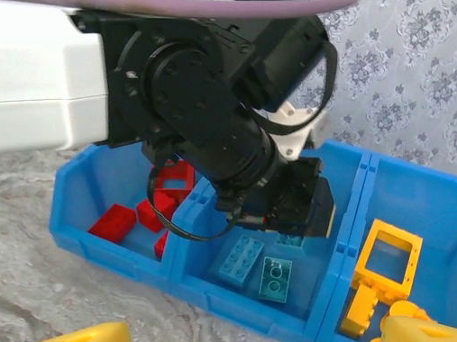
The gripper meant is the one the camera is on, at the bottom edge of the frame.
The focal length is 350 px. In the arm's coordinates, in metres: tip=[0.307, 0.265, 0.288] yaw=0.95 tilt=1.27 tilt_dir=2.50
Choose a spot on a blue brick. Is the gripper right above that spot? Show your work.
Blue brick: pixel (237, 265)
Spot straight below the gripper: below the picture
Offset right in the picture ≈ -0.001 m
Offset up in the picture ≈ 0.206 m
Picture right, in the arm's axes = (cos(yaw), sin(yaw)) = (cos(0.95), sin(0.95)) = (0.582, 0.813)
Picture up, in the arm's axes = (-sin(yaw), cos(yaw)) = (-0.813, 0.582)
Move = offset right * picture right + offset up * picture up = -0.001 * (0.582, 0.813) + 0.206 * (-0.813, 0.582) = (-0.168, 0.119) m
Target = tip + move = (0.307, 0.265) + (-0.168, 0.119) = (0.139, 0.384) m
Distance to move = sqrt((-0.168)^2 + 0.119^2) = 0.206 m
Lined up (within 0.02 m)? 0.206 >= 0.02, so no
